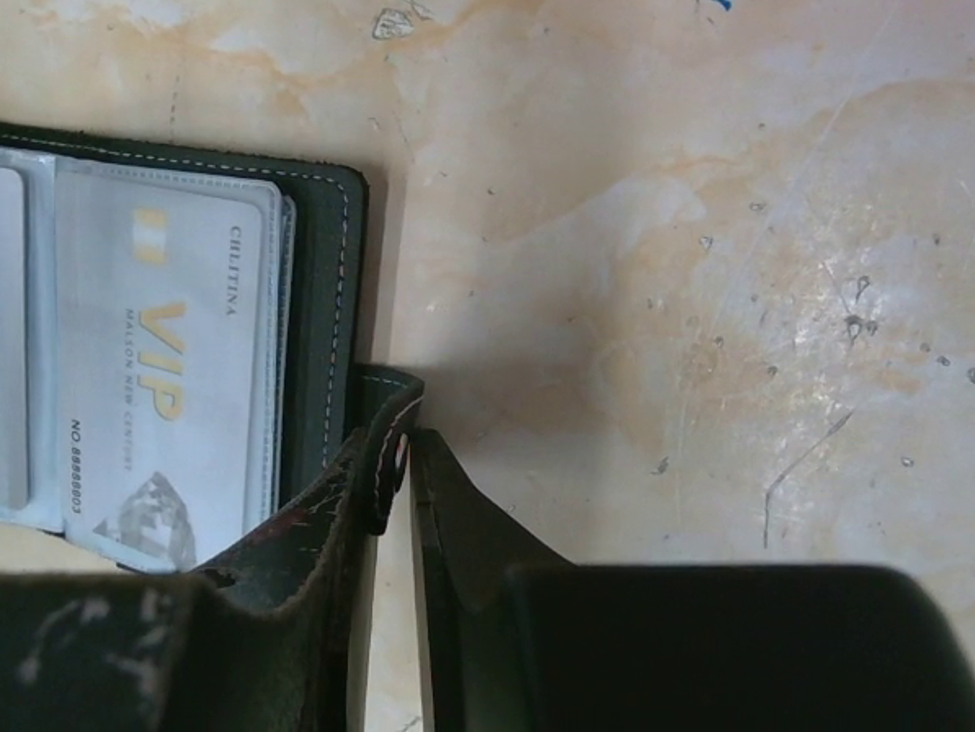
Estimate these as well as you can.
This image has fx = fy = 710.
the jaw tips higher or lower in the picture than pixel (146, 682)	higher
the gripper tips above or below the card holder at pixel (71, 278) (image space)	below
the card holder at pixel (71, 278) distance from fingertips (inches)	3.2
